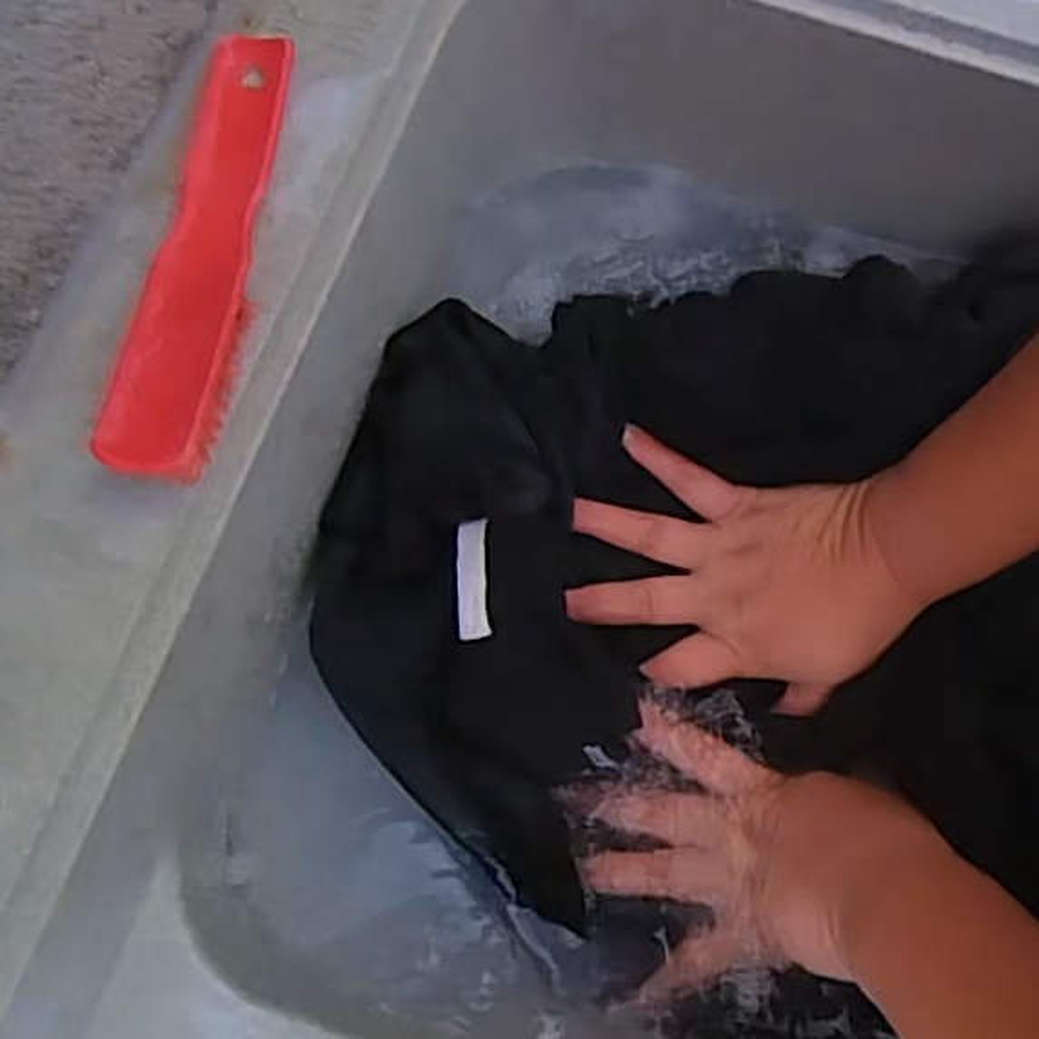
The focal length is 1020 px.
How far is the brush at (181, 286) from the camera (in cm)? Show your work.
Edge pixels: (279, 36), (141, 477)
Actual span across the line of sight ≈ 16.3 cm
Span in pixels = √((279 − 141)² + (477 − 36)²) = 462 px
Depth = focal length × actual span / span in pixels = 1020 × 16.3 / 462 = 36.0 cm
